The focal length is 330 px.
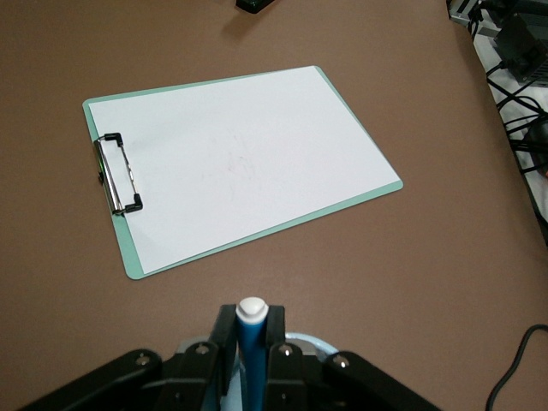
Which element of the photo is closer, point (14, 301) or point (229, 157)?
point (14, 301)

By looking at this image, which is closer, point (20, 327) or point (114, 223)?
point (20, 327)

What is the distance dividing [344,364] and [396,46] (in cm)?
57.1

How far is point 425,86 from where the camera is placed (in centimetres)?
50.2

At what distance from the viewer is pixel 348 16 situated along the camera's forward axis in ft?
1.859

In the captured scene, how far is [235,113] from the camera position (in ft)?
1.301

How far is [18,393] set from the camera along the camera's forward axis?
0.226 metres

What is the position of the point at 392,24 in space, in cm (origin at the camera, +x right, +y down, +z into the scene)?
(20.7, -32.4, 58.3)

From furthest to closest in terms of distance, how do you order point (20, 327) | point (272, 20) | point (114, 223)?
point (272, 20) > point (114, 223) > point (20, 327)

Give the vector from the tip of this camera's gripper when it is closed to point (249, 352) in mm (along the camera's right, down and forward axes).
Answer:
(-1, 7, -12)

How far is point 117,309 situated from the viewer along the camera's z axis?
26.4 centimetres

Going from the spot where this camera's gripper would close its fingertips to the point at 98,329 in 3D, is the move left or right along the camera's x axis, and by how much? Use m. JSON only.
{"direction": "left", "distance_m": 0.126}

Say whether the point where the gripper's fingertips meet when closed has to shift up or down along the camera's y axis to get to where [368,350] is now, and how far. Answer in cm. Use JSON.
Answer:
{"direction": "down", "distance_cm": 6.4}

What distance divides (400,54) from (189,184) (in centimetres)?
41.9

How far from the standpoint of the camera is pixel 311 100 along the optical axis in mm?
435

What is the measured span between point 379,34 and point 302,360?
1.917 ft

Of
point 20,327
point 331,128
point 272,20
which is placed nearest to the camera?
point 20,327

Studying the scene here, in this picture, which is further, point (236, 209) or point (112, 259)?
point (236, 209)

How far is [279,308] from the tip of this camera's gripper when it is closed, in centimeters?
2.0

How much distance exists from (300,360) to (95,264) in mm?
232

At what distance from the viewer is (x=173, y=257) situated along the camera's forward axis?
0.292m

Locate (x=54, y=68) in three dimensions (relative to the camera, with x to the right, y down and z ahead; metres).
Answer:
(-0.260, -0.163, 0.384)

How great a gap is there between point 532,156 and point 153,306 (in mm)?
532

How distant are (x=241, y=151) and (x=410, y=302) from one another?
0.232m

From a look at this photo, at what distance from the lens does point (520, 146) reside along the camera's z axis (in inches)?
18.54

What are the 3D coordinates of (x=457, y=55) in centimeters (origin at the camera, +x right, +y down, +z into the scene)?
(31.6, -26.4, 57.1)

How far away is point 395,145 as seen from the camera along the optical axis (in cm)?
42.3
